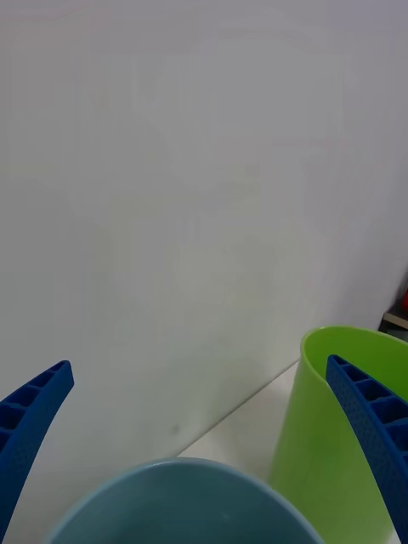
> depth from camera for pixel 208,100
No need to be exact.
29 centimeters
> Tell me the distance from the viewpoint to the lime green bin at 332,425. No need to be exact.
32 centimeters
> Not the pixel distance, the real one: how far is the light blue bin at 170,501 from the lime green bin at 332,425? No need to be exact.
18 centimeters
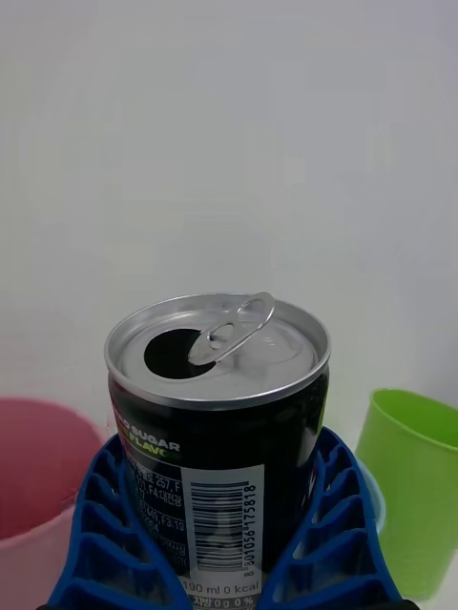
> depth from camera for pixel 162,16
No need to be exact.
34 centimeters
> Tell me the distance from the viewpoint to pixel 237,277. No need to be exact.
46 centimeters
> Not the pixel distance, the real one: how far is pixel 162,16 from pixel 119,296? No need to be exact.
26 centimeters
